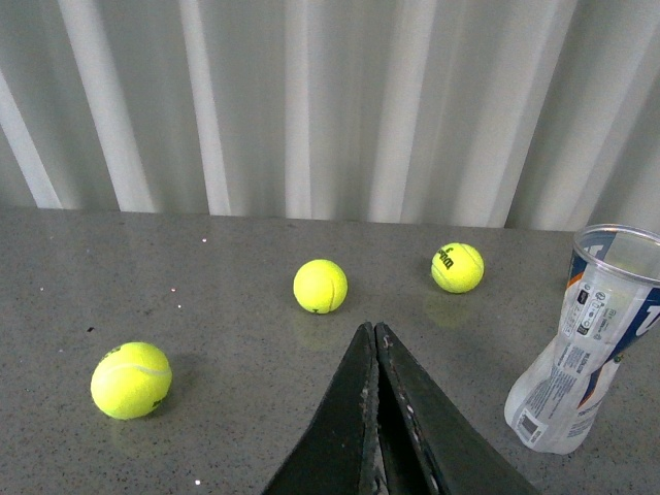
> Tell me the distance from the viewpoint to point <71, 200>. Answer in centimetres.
It's 73.3 cm away.
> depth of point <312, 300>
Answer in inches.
Roughly 19.4 in from the viewpoint.
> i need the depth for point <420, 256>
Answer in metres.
0.650 m or so.
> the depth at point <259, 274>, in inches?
It's 23.0 in away.
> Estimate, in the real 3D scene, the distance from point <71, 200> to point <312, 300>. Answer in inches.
Roughly 20.7 in.
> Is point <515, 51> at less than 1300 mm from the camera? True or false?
true
